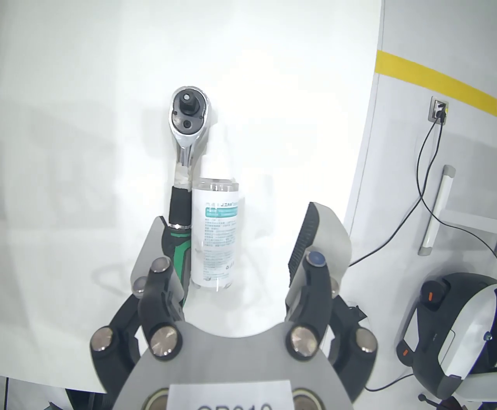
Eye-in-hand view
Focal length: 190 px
depth from camera, the white shipping label near (258, 395) vs the bottle near (214, 192): closer
Sliding the bottle near (214, 192) over to the white shipping label near (258, 395) would move it in the image in this vertical direction: down.
